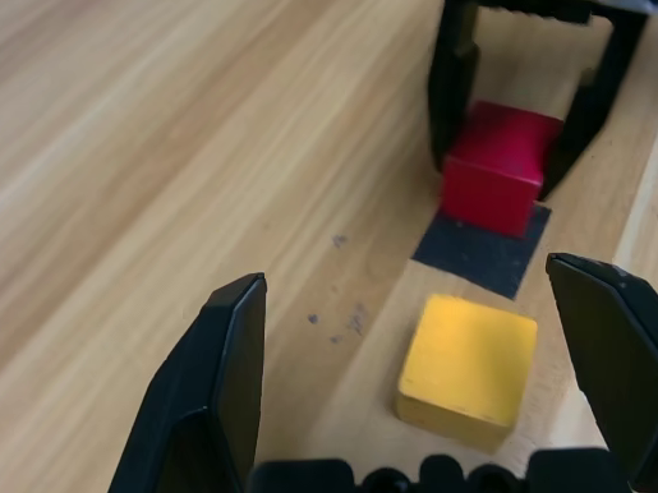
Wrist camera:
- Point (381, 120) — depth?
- 0.281 meters
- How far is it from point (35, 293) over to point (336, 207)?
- 0.151 meters
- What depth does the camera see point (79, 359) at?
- 0.224 meters
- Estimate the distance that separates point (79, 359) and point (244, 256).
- 0.085 meters
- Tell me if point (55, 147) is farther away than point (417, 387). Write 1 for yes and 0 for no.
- 1
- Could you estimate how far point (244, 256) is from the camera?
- 0.243 meters
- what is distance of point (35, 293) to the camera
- 0.246 meters
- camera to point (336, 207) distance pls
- 0.252 meters
